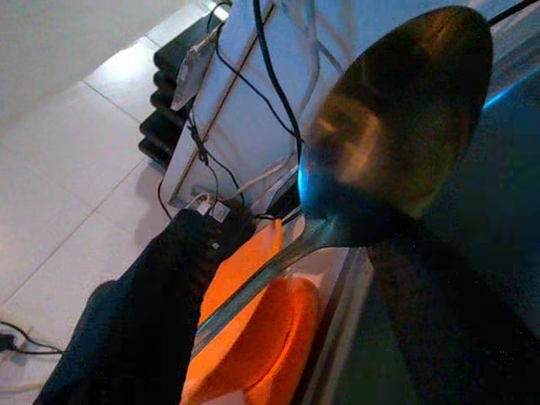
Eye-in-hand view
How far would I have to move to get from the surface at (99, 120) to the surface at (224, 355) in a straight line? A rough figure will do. That's roughly 87 cm.
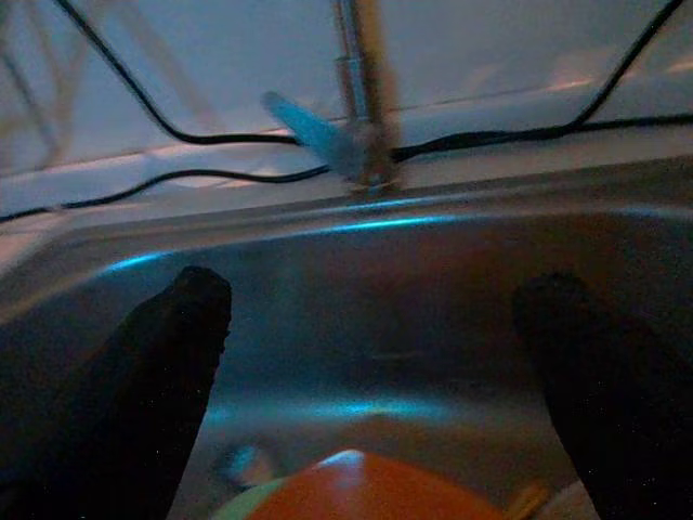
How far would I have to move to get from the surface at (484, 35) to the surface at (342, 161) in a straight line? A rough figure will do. That's roughly 14 cm.
